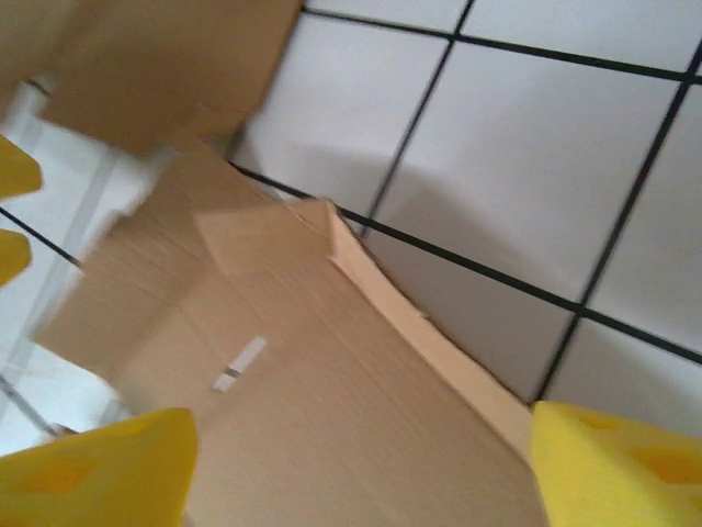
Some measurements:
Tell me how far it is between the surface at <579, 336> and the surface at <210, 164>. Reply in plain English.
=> As the crow flies, the surface at <579, 336> to the surface at <210, 164> is 20.2 centimetres.
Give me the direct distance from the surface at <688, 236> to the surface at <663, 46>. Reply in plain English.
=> The estimated distance from the surface at <663, 46> to the surface at <688, 236> is 7.9 centimetres.
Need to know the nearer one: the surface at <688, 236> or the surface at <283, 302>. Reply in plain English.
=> Of the surface at <688, 236> and the surface at <283, 302>, the shallower in depth is the surface at <688, 236>.
